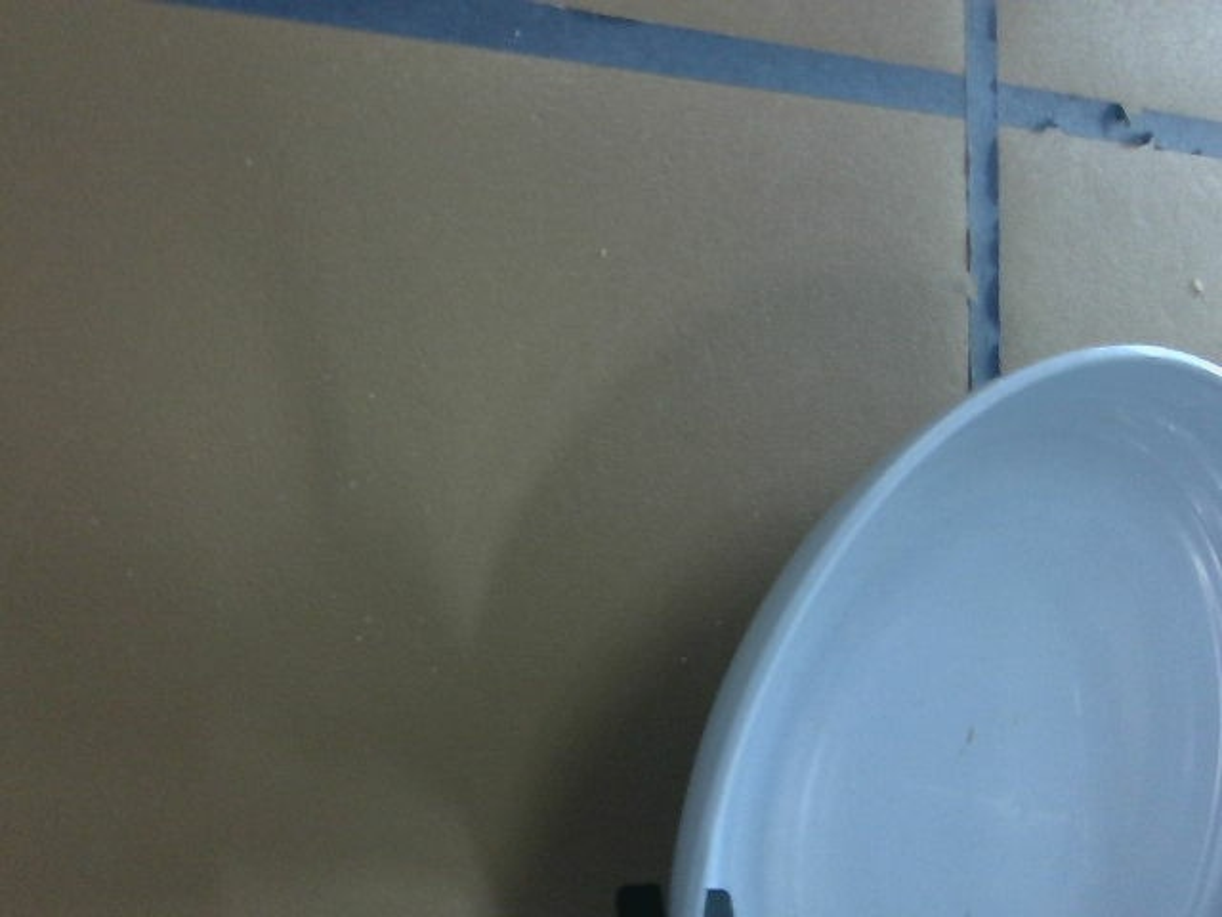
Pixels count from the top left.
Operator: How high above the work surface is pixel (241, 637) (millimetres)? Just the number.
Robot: 0
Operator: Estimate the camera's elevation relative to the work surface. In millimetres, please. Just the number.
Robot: 154
